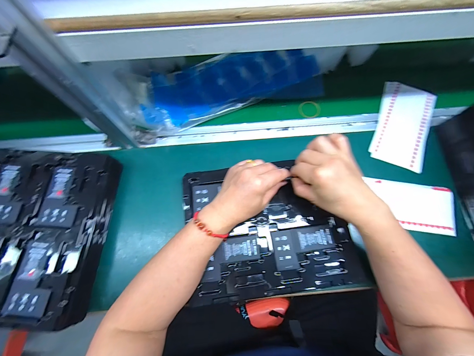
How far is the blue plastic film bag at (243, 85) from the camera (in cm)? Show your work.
Opposite edges: (141, 107), (317, 61)
Actual size ≈ 41.5 cm
Size in pixels = √((317 − 141)² + (107 − 61)²) = 182 px
Focal length ≈ 210 px
Distance from the camera = focal length × actual size / size in pixels = 210 × 41.5 / 182 = 47.9 cm
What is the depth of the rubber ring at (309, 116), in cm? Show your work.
Opposite edges: (297, 109), (320, 109)
Actual size ≈ 5.3 cm
Size in pixels = 320 − 297 = 23 px
Distance from the camera = focal length × actual size / size in pixels = 210 × 5.3 / 23 = 48.4 cm
